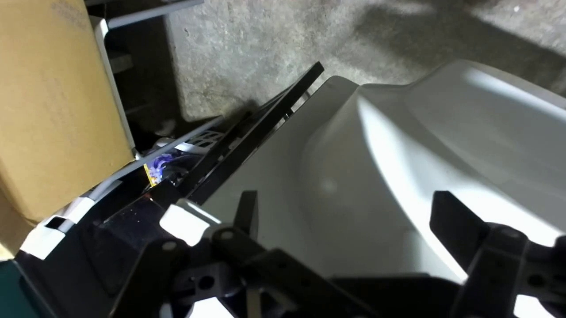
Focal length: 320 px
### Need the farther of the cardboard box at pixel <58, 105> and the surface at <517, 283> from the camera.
cardboard box at pixel <58, 105>

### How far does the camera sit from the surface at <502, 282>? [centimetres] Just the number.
8.4

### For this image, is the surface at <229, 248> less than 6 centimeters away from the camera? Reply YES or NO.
NO

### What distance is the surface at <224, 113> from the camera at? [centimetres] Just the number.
131.5

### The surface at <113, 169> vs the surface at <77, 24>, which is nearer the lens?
surface at <77, 24>

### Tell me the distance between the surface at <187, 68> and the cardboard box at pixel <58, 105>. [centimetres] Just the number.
58.4

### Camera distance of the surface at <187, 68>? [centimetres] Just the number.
127.8

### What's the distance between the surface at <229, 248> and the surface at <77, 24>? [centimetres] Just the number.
89.1

